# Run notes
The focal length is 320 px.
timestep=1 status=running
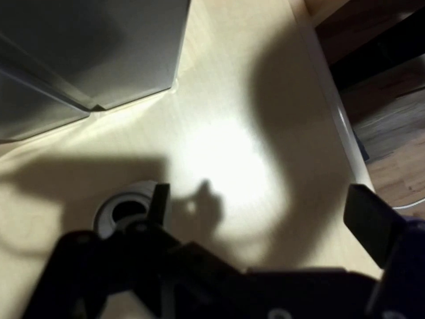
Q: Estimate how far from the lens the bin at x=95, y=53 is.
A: About 18.8 centimetres
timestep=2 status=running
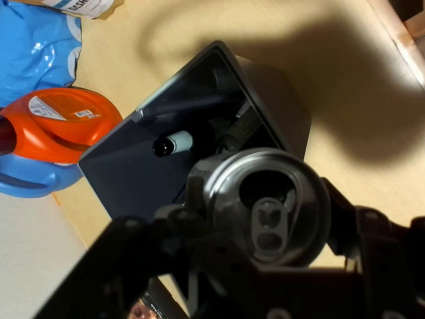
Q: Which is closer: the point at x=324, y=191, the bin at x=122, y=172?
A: The point at x=324, y=191
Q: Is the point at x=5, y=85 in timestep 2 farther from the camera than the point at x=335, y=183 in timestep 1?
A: Yep
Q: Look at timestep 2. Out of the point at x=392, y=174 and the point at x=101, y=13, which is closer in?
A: The point at x=392, y=174
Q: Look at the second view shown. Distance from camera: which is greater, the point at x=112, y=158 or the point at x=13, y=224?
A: The point at x=13, y=224
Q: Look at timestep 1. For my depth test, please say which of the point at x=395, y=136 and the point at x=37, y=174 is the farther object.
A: The point at x=395, y=136
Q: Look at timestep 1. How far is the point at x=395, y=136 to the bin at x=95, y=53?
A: About 131.1 centimetres
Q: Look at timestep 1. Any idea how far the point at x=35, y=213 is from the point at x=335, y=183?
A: About 35.4 centimetres
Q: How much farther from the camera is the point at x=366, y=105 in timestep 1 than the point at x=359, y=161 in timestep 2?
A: 64.1 centimetres
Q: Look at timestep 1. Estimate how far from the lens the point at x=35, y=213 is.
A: About 35.7 centimetres
